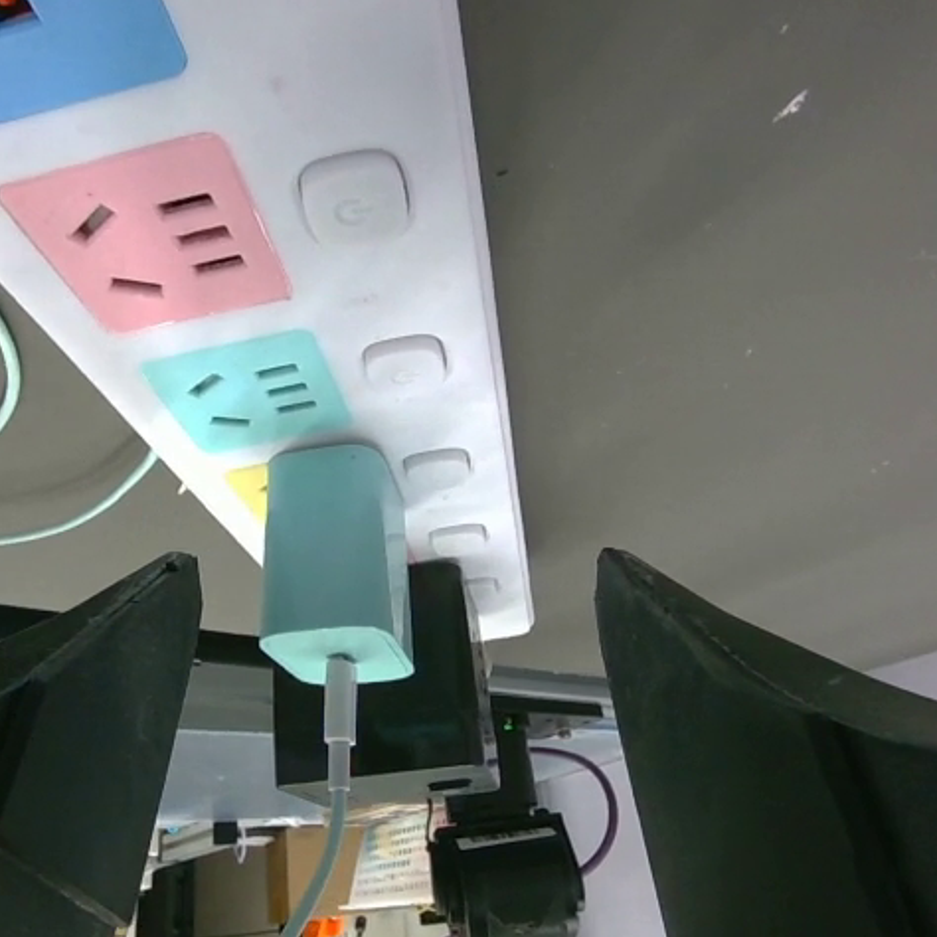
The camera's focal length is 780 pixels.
1. Does the gripper lie to the right of the teal plug in the frame? Reply YES or NO.
YES
2. On which side of the white power strip do the gripper's jaws appear in the photo, left or right?
right
3. To get the white power strip over to the teal plug, would it have to move closer to the camera or farther from the camera?
farther
4. To put the teal plug at the white power strip, which way in the frame must it move? Answer with up or down.
up
